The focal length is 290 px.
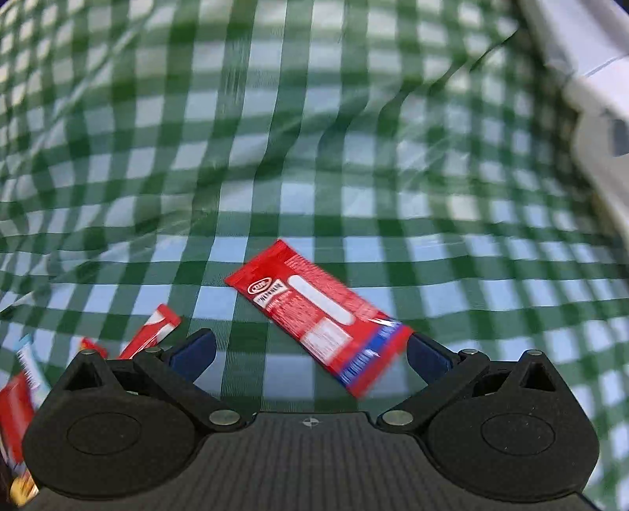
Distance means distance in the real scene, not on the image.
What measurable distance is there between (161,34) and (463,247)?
372 millimetres

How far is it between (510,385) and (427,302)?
6.38 inches

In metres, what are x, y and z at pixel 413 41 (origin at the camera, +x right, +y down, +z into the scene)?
(0.112, -0.244, 0.243)

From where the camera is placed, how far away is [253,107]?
24.9 cm

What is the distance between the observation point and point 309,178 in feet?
0.926

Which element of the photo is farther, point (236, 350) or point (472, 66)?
point (472, 66)

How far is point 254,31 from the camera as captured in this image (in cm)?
22.7

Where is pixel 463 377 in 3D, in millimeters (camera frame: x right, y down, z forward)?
(43, 32, 71)

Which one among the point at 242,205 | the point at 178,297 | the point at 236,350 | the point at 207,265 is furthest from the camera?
the point at 242,205

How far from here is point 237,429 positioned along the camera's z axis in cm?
5.4

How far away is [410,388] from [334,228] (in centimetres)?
16.1

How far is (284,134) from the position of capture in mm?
257

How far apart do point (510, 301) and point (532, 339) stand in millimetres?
41

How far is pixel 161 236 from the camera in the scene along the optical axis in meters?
0.258

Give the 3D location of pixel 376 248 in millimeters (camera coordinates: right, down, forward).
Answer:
(57, -13, 260)

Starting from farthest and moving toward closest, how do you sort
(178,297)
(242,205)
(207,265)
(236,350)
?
(242,205) > (207,265) > (178,297) > (236,350)

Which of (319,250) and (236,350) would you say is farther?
(319,250)

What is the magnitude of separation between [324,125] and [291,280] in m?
0.153

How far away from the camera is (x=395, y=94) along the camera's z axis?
0.262 m

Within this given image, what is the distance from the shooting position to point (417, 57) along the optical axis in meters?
0.249

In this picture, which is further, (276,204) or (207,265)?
(276,204)

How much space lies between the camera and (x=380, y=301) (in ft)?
0.725

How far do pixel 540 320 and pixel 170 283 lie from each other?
0.325 m
